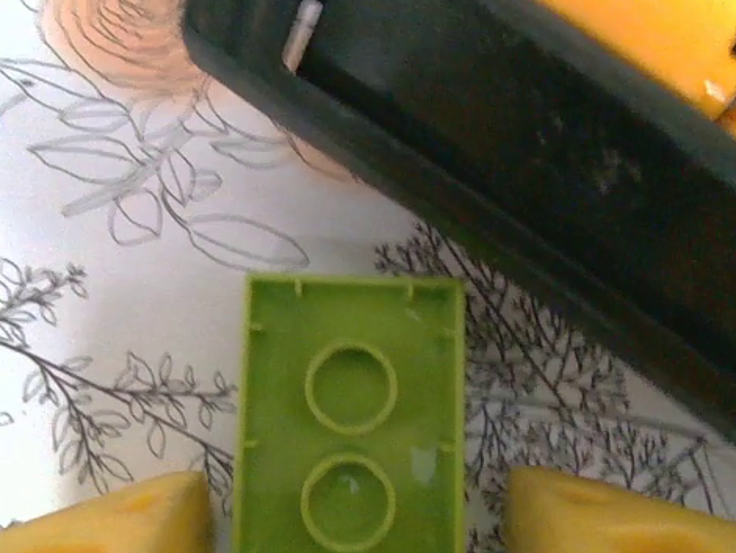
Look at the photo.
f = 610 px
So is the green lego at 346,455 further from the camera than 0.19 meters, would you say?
Nope.
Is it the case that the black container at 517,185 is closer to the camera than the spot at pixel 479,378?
Yep.
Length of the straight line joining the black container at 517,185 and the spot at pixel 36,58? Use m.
0.090 meters.
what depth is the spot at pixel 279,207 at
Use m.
0.102 meters.
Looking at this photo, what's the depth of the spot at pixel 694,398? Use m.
0.062 meters.
